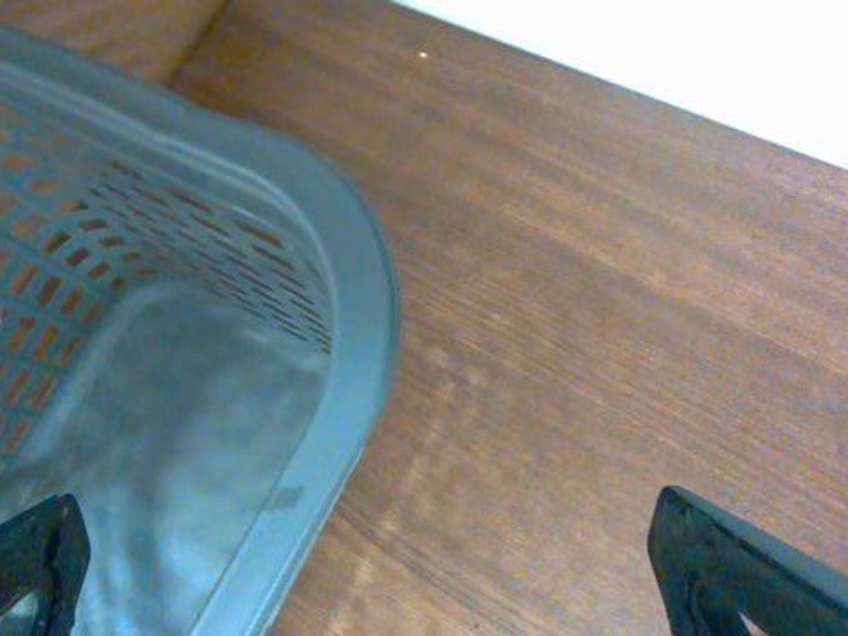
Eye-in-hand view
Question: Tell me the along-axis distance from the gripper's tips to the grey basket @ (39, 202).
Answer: 28.4 cm

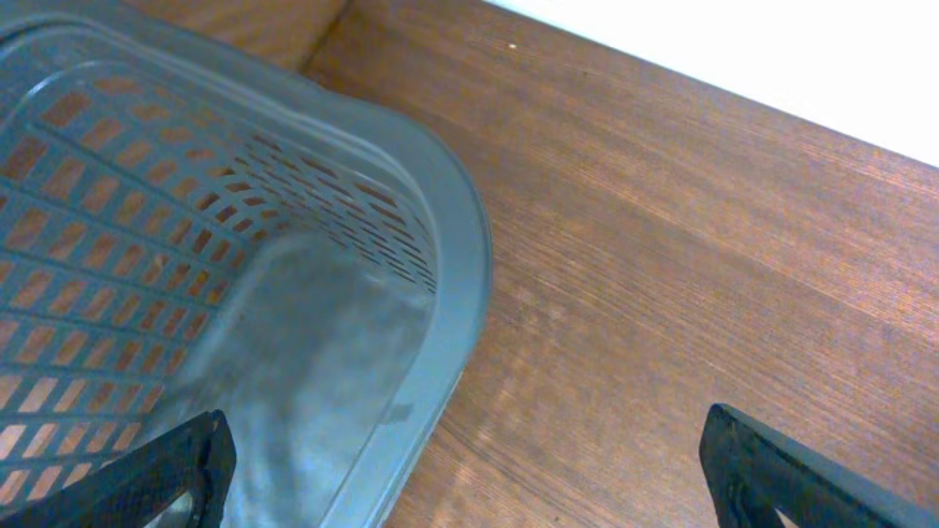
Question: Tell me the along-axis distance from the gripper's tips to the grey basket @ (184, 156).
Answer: 25.8 cm

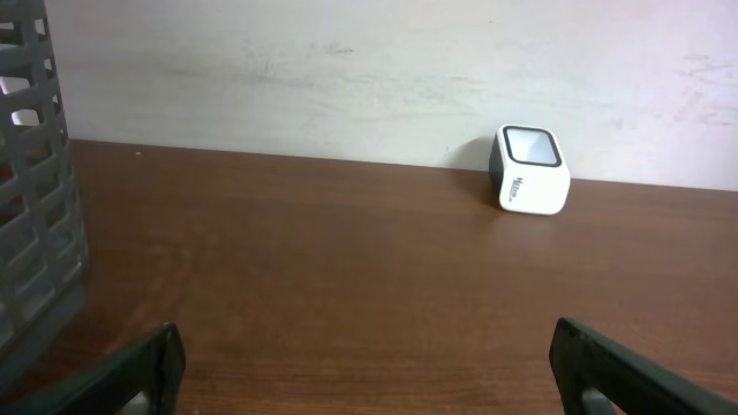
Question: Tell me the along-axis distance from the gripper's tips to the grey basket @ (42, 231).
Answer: 14.3 cm

